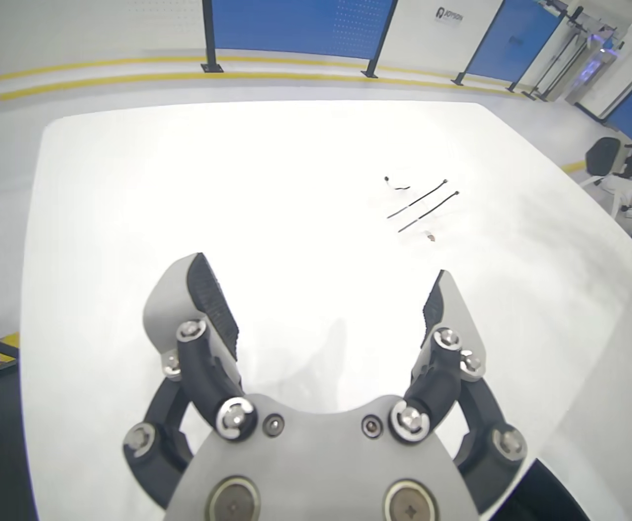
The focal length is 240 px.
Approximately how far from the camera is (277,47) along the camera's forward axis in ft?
5.756

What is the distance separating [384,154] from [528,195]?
0.309 m

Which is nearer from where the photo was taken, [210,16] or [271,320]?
[271,320]

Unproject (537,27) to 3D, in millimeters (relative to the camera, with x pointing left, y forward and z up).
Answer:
(-2780, 2540, 2997)

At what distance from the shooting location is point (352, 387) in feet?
0.623

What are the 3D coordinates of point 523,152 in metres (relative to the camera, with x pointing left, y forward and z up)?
(-0.505, 0.558, 0.271)

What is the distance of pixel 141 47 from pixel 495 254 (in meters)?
2.298

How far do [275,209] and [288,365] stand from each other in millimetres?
169

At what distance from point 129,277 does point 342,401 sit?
8.04 inches

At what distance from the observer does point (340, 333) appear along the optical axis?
0.212 m

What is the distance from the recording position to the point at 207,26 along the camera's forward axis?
1443 mm

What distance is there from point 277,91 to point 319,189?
1894 mm

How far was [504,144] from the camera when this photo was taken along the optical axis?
554mm

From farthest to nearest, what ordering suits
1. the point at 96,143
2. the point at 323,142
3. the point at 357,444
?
the point at 323,142, the point at 96,143, the point at 357,444

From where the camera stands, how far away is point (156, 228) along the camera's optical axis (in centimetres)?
22.4

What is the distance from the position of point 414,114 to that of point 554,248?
0.387 metres

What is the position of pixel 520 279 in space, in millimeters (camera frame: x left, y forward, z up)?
(-270, 310, -25)

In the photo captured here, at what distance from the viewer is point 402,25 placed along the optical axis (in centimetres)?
214.1

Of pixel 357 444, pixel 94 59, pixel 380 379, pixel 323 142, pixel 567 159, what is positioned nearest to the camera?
pixel 357 444

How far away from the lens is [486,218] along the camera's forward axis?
36.8 cm

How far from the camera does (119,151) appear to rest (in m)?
0.271

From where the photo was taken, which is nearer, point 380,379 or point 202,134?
point 380,379

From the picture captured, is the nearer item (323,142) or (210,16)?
(323,142)
